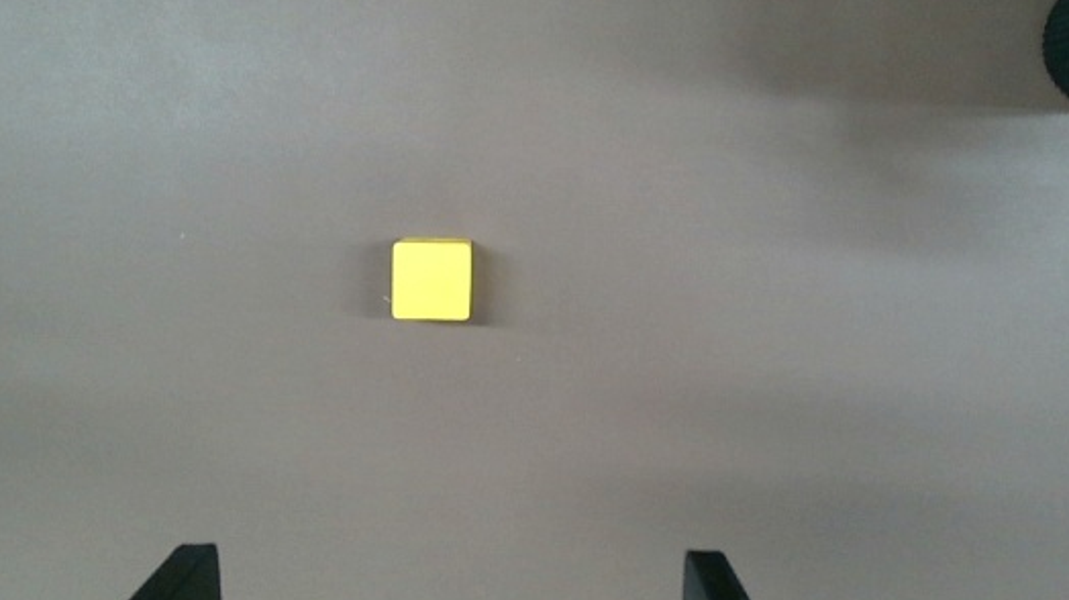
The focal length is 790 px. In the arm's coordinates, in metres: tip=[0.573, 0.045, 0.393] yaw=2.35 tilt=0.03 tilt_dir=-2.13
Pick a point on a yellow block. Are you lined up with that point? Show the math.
Yellow block: pixel (431, 268)
Where the gripper would land: (494, 320)
Error right in the image ≈ -0.038 m
Error up in the image ≈ 0.041 m
Image right, in the arm's axes = (cos(yaw), sin(yaw)) = (cos(2.35), sin(2.35)) = (-0.703, 0.711)
Image up, in the arm's axes = (-sin(yaw), cos(yaw)) = (-0.711, -0.703)
Move = error right × image right + error up × image up = -0.038 × (-0.703, 0.711) + 0.041 × (-0.711, -0.703) = (-0.002, -0.056) m
Target = tip + move = (0.573, 0.045) + (-0.002, -0.056) = (0.571, -0.011) m
Distance to move = √((-0.002)² + (-0.056)²) = 0.056 m
Lined up (within 0.02 m)? 0.056 ≥ 0.02, so no
